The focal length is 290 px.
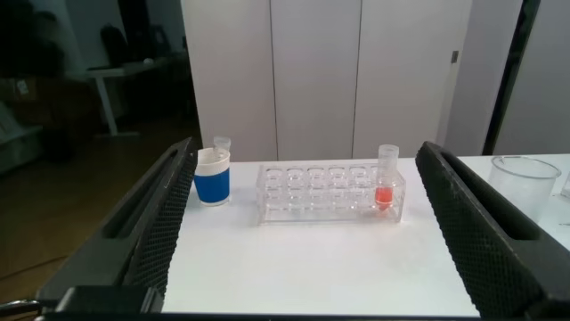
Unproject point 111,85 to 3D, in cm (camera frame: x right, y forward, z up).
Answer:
(-193.4, 328.8, 85.5)

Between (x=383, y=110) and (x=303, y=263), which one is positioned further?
(x=383, y=110)

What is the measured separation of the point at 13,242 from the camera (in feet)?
5.58

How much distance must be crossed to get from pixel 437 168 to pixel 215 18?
3.987ft

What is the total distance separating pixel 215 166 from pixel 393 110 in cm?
103.5

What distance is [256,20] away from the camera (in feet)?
4.08

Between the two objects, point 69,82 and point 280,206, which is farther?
point 69,82

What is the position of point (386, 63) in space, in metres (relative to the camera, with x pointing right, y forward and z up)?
(0.465, 1.248, 0.416)

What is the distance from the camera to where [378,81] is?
4.267 ft

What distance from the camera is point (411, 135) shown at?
1275 mm

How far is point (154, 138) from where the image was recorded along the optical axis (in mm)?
3167

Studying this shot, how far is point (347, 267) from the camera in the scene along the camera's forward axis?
0.39m

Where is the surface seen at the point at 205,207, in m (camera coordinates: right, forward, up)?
(-0.140, 0.541, -0.090)

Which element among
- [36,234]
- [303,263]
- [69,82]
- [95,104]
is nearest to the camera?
[303,263]

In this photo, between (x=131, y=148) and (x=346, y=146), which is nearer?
(x=346, y=146)

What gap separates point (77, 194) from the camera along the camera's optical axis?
217.5cm

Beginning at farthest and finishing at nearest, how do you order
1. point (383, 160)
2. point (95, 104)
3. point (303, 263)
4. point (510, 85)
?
point (95, 104)
point (510, 85)
point (383, 160)
point (303, 263)

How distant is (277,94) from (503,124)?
1294 mm

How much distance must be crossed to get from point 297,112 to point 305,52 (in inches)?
11.61

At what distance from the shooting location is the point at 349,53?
1.32m

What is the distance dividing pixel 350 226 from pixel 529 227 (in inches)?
15.97

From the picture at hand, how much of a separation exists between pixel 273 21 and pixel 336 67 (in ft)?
1.15

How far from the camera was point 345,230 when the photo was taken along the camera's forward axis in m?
0.46
